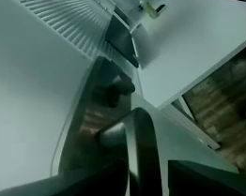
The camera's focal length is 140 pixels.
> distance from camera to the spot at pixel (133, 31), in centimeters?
Approximately 127.1 centimeters.
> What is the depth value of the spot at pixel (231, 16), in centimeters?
It's about 40.8 centimeters away.
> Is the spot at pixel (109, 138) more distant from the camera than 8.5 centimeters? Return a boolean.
True
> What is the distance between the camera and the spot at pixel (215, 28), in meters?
Looks like 0.450 meters.
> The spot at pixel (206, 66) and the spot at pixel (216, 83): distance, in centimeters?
I'd say 93.5 centimeters.
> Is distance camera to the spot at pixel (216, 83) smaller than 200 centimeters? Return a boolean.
True
